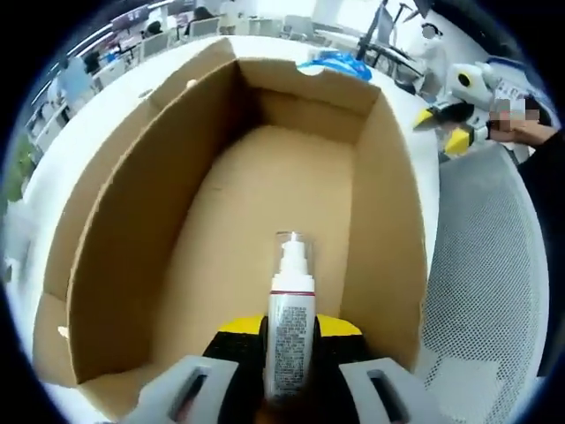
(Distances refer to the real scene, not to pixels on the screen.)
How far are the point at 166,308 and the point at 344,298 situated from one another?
5.71 inches

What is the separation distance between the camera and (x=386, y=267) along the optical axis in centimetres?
9.1

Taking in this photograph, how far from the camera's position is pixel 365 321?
9.4 cm

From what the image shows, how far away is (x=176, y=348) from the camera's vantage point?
0.349ft

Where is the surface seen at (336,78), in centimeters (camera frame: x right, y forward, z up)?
(4.5, 13.1, 14.7)

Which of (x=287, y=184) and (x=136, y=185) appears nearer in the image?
(x=136, y=185)

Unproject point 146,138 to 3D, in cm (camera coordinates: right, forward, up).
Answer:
(-8.5, 7.5, 5.4)

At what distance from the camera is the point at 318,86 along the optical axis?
0.14m

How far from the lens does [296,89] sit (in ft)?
0.50

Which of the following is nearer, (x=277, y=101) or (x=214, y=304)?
(x=214, y=304)

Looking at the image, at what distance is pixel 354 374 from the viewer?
0.05 m

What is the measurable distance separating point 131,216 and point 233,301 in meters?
0.10

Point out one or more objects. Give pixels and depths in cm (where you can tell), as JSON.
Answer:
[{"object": "open cardboard box", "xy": [124, 265]}, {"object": "small white pump bottle", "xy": [290, 331], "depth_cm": 9.0}, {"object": "blue packet", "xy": [335, 64]}]

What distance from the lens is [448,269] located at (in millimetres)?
155

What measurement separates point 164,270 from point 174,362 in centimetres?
7.9

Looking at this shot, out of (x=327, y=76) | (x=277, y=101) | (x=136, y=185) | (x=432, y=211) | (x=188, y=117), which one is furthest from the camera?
(x=432, y=211)

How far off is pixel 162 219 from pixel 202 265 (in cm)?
4.9

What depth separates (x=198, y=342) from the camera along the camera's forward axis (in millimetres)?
113
